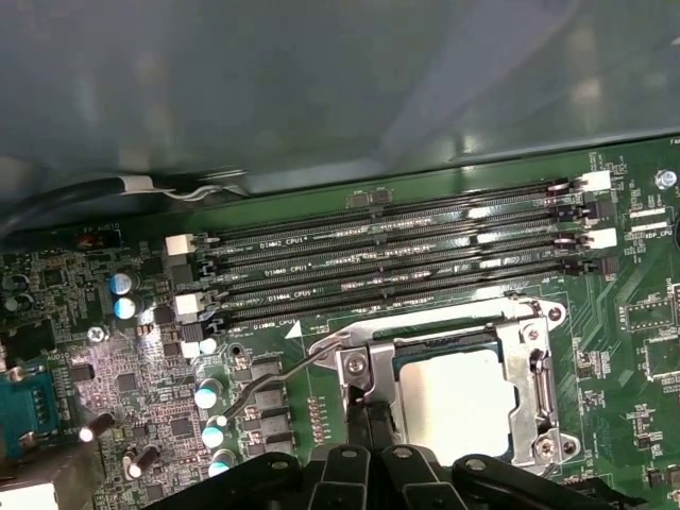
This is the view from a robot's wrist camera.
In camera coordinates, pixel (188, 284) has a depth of 15.0 cm.
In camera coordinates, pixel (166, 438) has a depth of 16.4 cm.
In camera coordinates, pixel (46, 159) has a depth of 8.6 cm.
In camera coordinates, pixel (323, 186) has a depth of 16.2 cm.
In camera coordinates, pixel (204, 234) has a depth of 14.8 cm.
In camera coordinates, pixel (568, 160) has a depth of 16.4 cm.
